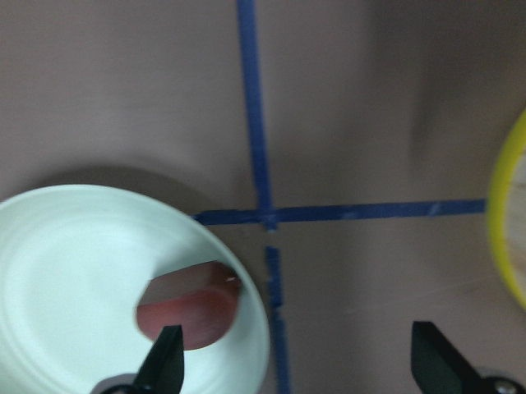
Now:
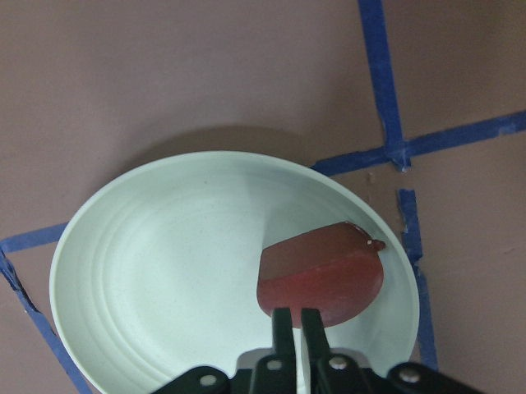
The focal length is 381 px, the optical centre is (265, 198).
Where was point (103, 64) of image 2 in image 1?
[38, 100]
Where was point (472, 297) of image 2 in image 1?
[319, 347]
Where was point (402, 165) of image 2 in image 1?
[269, 227]
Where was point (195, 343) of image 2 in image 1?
[75, 350]
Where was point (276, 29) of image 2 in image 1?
[182, 104]
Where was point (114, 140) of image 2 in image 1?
[36, 162]
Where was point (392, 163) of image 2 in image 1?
[262, 224]
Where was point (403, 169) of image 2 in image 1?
[271, 231]
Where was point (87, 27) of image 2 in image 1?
[31, 70]
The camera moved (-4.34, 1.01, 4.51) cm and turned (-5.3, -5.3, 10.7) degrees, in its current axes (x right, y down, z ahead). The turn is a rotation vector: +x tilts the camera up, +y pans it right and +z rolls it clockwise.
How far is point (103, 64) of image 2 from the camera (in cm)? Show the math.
Same point in image 1: (38, 100)
Lens distortion: small
Corrected for the turn = (38, 100) rotated by (5.3, 5.3, -10.7) degrees = (62, 108)
Shift in y = 108 − 64 = 44 px
Pixels from centre = 108 − 198 = -90 px
Depth = (focal length × move down − pixels from centre × move ahead) ÷ shift = (381 × 1.01 − (-90) × 4.51) ÷ 44 = (384.81 − (-405.9)) ÷ 44 = 790.71 ÷ 44 = 18.0 cm
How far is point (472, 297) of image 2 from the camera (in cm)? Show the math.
Same point in image 1: (319, 347)
Lens distortion: small
Corrected for the turn = (319, 347) rotated by (5.3, 5.3, -10.7) degrees = (377, 295)
Shift in x = 377 − 472 = -95 px
Pixels from centre = 377 − 265 = 112 px
Depth = (focal length × move right − pixels from centre × move ahead) ÷ shift = (381 × (-4.34) − 112 × 4.51) ÷ (-95) = (-1653.54 − 505.12) ÷ (-95) = -2158.66 ÷ (-95) = 22.7 cm
